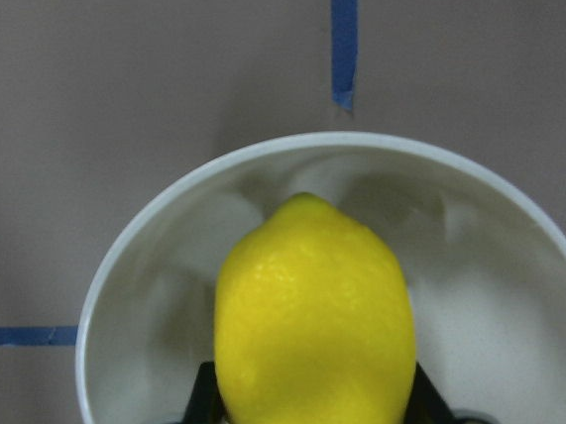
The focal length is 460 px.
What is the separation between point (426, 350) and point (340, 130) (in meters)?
0.10

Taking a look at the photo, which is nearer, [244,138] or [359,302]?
[359,302]

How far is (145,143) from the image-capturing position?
189mm

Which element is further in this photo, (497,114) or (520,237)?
(497,114)

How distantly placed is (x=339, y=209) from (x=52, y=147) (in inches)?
4.84

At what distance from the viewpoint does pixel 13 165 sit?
0.641 feet

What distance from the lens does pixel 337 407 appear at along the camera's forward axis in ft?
0.42

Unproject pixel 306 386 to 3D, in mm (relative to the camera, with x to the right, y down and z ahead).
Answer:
(7, 49, 130)

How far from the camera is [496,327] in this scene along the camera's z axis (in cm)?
17.4

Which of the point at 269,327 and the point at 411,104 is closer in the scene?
the point at 269,327

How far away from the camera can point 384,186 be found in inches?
7.11

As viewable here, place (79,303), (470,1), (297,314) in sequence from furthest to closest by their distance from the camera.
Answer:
(79,303) > (470,1) > (297,314)

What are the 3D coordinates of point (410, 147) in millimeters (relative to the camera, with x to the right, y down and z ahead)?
(31, -16, 111)

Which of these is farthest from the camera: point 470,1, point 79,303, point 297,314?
point 79,303

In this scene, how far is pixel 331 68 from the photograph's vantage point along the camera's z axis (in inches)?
7.00

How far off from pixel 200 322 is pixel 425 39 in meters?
0.14

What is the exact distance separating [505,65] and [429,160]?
8.4cm

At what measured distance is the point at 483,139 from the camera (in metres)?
0.18

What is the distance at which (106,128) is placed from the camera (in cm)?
18.9

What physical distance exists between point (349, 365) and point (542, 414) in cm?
7.1

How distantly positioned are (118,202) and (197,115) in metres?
0.05

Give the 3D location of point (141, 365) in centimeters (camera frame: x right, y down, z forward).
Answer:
(-4.9, 5.3, 15.8)

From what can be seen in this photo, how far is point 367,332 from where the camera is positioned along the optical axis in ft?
0.42
